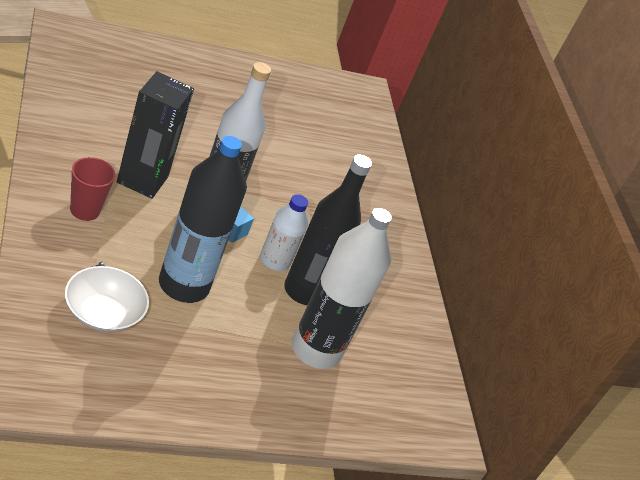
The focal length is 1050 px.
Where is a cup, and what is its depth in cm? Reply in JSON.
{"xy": [90, 187], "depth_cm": 172.2}
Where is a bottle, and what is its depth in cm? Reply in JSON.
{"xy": [204, 224], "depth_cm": 160.8}
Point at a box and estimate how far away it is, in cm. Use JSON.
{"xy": [154, 134], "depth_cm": 178.5}
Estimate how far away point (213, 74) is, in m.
2.20
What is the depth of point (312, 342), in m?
1.68
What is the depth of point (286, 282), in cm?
181.6
